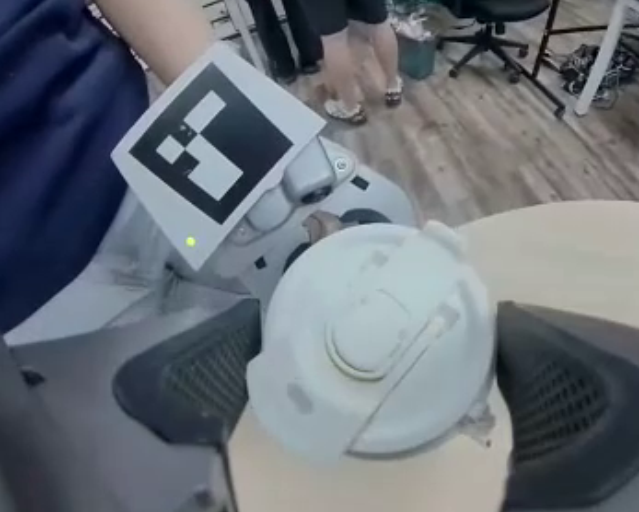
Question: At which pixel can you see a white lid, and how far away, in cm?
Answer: column 372, row 337, 9 cm

